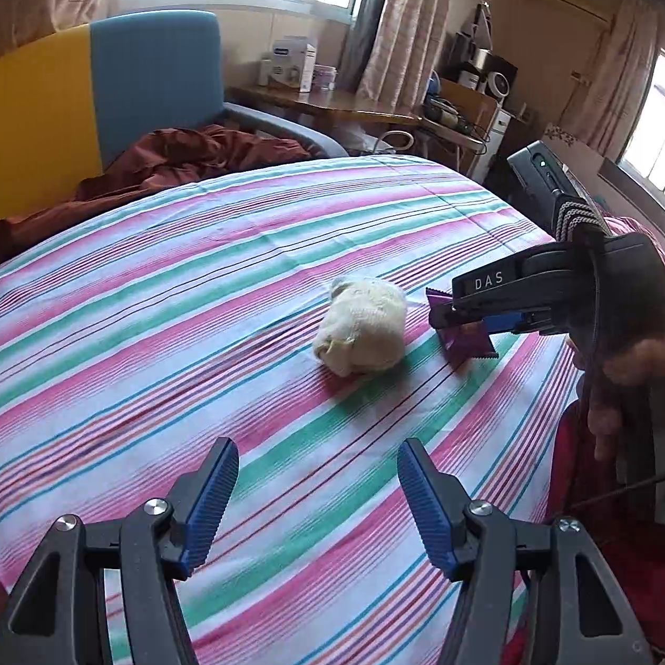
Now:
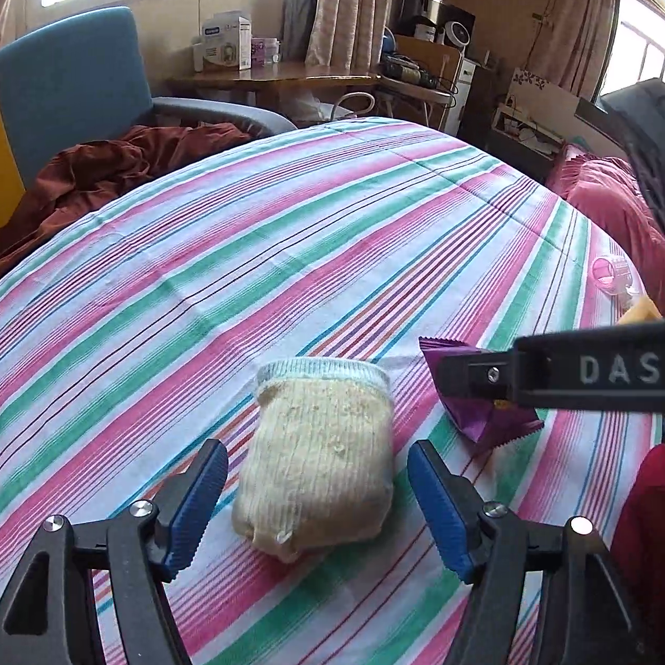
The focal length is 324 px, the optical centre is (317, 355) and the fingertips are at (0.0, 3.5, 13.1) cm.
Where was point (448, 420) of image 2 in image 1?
[434, 338]
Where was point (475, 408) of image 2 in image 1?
[450, 333]
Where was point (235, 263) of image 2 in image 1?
[311, 235]
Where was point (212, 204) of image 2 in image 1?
[292, 197]
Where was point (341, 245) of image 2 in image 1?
[380, 238]
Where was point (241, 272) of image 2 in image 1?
[315, 240]
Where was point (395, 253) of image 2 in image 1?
[414, 249]
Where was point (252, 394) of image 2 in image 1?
[323, 301]
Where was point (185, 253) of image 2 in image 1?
[276, 223]
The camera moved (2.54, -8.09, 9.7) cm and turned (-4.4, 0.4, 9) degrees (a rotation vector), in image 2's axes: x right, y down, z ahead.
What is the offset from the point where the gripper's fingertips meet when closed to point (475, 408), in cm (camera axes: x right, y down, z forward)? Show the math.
Same point in image 1: (450, 333)
Lens distortion: too large to triangulate
Depth ≈ 13.1 cm
Right of the camera ≈ 7.1 cm
Down from the camera ≈ 2.3 cm
From the fingertips = (right, down, depth) − fingertips = (7.1, 2.3, 13.1) − (0.0, 3.5, 13.1) = (7.1, -1.2, 0.0) cm
If I closed now, would that point be between the fingertips? no
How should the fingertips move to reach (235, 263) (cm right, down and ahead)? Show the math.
Same point in image 1: (311, 235)
Lens distortion: too large to triangulate
Depth ≈ 20.3 cm
Right of the camera ≈ -5.4 cm
Down from the camera ≈ -6.1 cm
From the fingertips = (right, down, depth) − fingertips = (-5.4, -6.1, 20.3) − (0.0, 3.5, 13.1) = (-5.4, -9.6, 7.2) cm
If I closed now, would that point be between the fingertips? no
